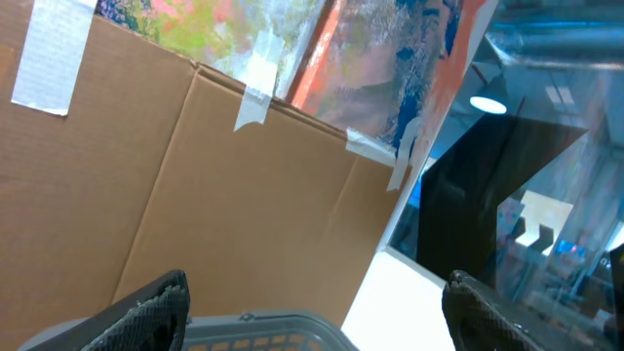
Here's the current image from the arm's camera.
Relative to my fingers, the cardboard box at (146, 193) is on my left.
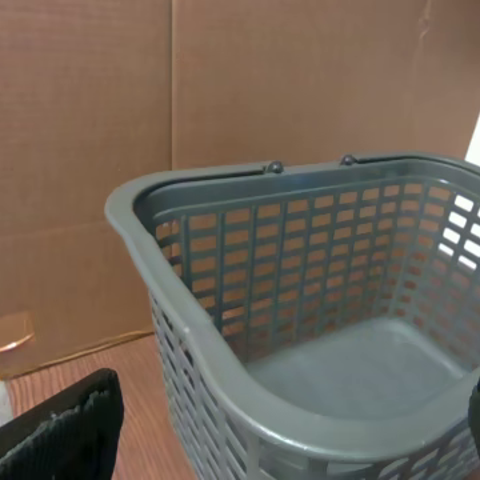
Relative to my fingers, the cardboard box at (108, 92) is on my left.
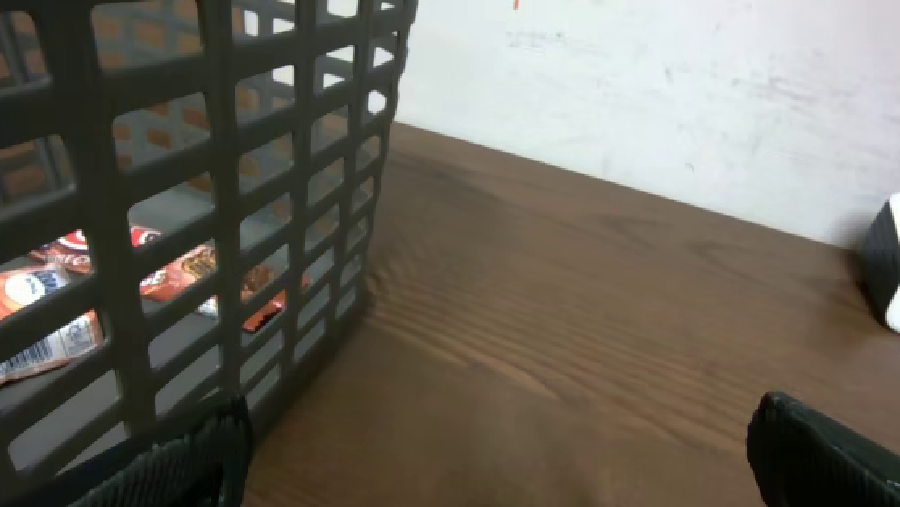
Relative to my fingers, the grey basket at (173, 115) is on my left.
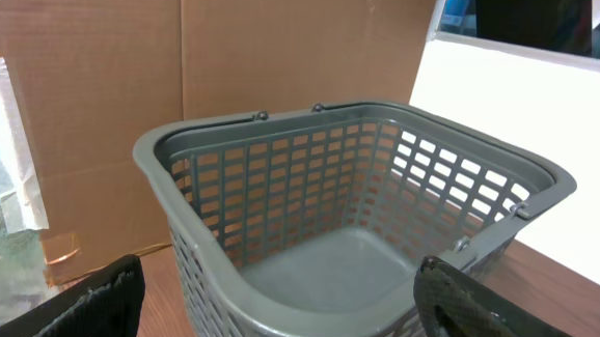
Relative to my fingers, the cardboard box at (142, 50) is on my left.
